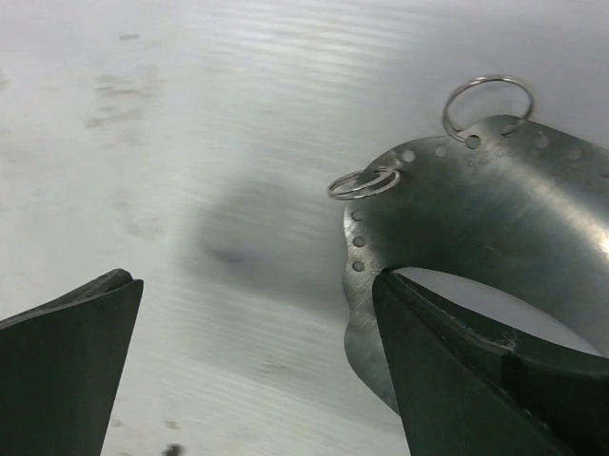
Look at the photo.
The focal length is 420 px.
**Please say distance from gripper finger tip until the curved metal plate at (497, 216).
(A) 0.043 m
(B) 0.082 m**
(B)

